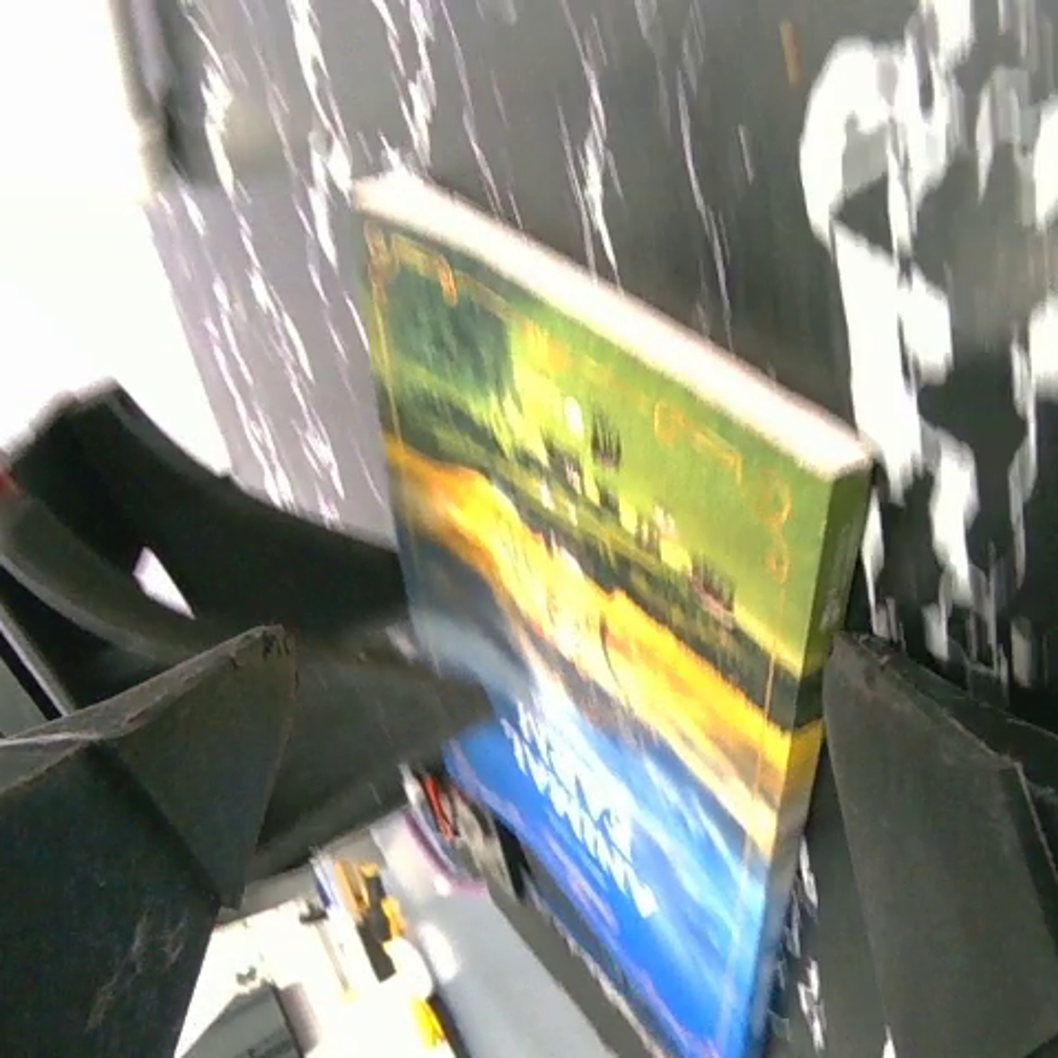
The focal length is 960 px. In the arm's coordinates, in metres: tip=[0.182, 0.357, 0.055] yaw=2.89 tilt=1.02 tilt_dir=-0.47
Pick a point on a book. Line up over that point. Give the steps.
Book: pixel (629, 490)
Going straight down, the gripper lands at: (707, 580)
Offset right in the picture ≈ -0.021 m
Offset up in the picture ≈ 0.006 m
Picture right, in the arm's axes = (cos(yaw), sin(yaw)) = (cos(2.89), sin(2.89)) = (-0.969, 0.249)
Picture up, in the arm's axes = (-sin(yaw), cos(yaw)) = (-0.249, -0.969)
Move = offset right × picture right + offset up × picture up = -0.021 × (-0.969, 0.249) + 0.006 × (-0.249, -0.969) = (0.019, -0.011) m
Goal = tip + move = (0.182, 0.357) + (0.019, -0.011) = (0.201, 0.346) m
Distance to move = √(0.019² + (-0.011)²) = 0.022 m
Lined up before the move (within 0.02 m)? 0.022 ≥ 0.02, so no
